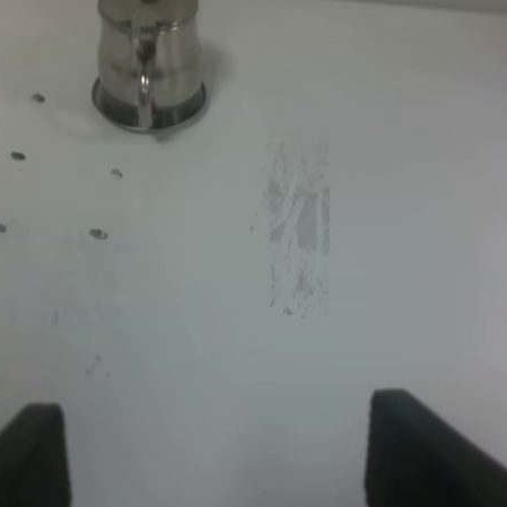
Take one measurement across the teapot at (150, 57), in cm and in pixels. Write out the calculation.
True span: about 8.0 cm
Edges: (97, 57), (200, 57)
Span in pixels = 200 - 97 = 103 px
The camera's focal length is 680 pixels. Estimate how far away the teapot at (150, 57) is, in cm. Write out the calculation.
Depth = focal length * true span / span in pixels = 680 * 8.0 / 103 = 52.8 cm
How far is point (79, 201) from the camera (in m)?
0.488
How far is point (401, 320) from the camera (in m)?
0.427
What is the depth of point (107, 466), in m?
0.363
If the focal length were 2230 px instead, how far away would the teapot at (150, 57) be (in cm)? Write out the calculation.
Depth = focal length * true span / span in pixels = 2230 * 8.0 / 103 = 173.2 cm
